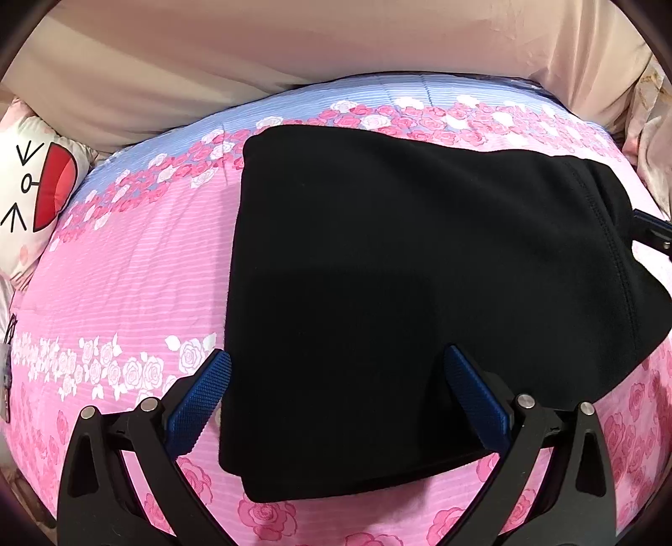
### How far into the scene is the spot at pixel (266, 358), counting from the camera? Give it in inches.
4.3

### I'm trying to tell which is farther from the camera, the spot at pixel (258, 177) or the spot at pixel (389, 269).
spot at pixel (258, 177)

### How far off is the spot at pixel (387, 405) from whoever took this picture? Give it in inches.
3.8

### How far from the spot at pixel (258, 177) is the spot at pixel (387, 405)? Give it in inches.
6.1

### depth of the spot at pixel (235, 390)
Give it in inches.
4.1

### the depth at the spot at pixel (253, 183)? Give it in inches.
6.3

